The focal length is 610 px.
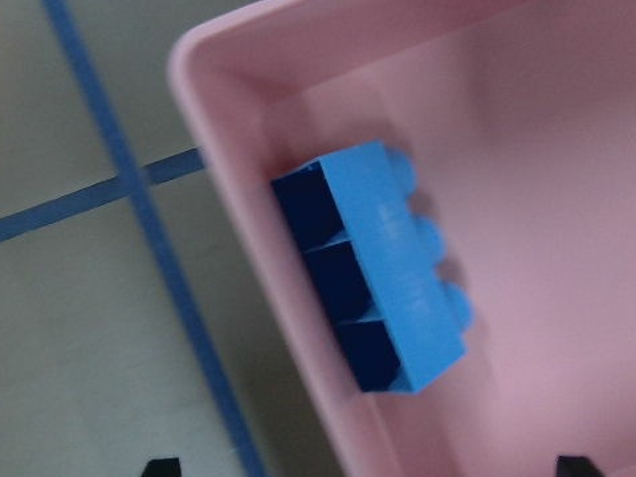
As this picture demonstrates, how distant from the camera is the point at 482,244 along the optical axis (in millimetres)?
284

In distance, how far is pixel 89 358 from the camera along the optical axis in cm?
29.3

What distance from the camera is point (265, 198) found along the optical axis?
22.2cm

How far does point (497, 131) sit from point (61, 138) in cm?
20.0

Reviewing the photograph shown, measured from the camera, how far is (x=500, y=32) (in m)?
0.275

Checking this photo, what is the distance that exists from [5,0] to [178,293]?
6.05 inches

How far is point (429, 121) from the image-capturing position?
0.279 meters

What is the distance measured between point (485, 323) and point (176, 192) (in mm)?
157

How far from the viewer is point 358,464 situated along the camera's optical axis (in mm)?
197

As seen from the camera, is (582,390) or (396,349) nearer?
(396,349)

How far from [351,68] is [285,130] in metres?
0.040

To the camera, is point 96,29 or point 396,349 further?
point 96,29

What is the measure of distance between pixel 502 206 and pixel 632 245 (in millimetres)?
63

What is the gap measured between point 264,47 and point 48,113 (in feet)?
0.438

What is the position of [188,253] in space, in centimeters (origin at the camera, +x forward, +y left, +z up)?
(28.8, 6.0, -0.7)

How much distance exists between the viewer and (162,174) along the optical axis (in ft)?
0.936

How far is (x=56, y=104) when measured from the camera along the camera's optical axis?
0.929ft

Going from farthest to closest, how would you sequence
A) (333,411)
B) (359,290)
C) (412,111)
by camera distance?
(412,111), (359,290), (333,411)

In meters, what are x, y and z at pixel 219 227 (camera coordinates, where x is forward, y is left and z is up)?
(0.287, 0.046, 0.005)

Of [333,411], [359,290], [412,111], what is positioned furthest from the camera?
[412,111]

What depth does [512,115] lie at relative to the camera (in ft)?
0.914

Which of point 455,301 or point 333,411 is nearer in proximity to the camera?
point 333,411

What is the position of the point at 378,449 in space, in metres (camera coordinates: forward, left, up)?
(0.267, -0.026, -0.092)
